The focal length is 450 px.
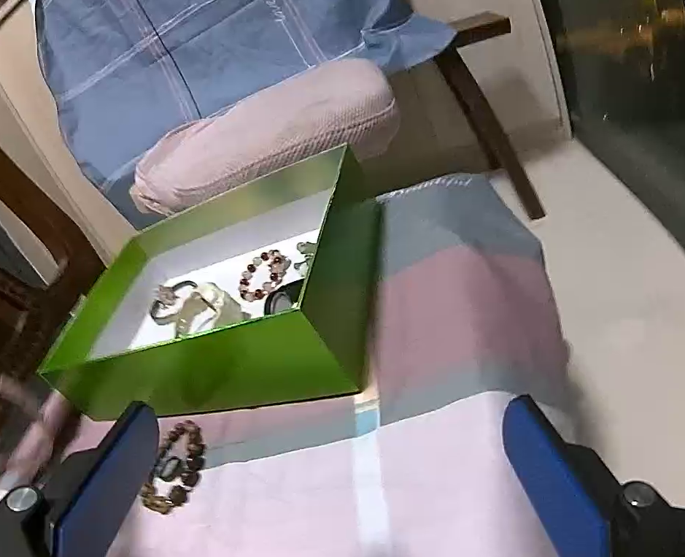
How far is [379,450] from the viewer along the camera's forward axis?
0.224m

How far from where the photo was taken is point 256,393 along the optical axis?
10.82 inches

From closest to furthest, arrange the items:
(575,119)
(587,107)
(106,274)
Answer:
(106,274), (587,107), (575,119)

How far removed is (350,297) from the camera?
282 mm

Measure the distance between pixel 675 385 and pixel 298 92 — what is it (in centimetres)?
74.5

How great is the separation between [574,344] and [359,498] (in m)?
0.640

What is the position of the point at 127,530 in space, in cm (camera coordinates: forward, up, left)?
(24.2, -17.0, 14.4)

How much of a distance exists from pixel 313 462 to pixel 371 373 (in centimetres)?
6.5

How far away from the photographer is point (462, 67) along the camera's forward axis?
2.784 feet

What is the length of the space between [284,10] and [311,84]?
0.474m

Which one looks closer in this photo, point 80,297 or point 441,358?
point 441,358

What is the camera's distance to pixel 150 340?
0.415 meters

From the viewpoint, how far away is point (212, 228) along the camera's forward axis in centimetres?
44.4

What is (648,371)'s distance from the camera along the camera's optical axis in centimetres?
59.7

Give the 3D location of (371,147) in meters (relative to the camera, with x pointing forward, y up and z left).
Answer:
(0.488, 0.147, -0.033)

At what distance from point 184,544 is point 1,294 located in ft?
1.018

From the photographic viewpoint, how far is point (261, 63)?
0.999 metres

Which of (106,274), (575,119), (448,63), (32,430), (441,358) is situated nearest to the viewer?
(441,358)

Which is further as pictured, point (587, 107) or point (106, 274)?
point (587, 107)

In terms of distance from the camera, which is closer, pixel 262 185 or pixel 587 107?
pixel 262 185

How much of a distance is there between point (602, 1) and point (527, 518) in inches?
39.32

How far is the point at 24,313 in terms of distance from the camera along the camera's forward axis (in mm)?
367

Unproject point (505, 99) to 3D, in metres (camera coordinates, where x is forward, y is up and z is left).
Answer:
(1.105, 0.489, -0.447)
